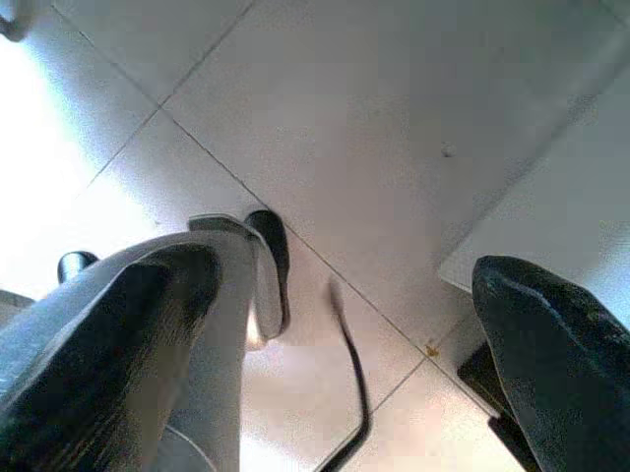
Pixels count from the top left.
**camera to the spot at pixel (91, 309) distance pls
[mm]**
~66 millimetres.

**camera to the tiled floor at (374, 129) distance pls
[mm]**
~593 millimetres.

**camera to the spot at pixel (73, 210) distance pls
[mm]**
~600 millimetres.

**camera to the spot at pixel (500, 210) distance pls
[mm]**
~604 millimetres.

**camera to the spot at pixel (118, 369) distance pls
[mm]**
~59 millimetres.

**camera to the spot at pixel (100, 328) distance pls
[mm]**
~62 millimetres.

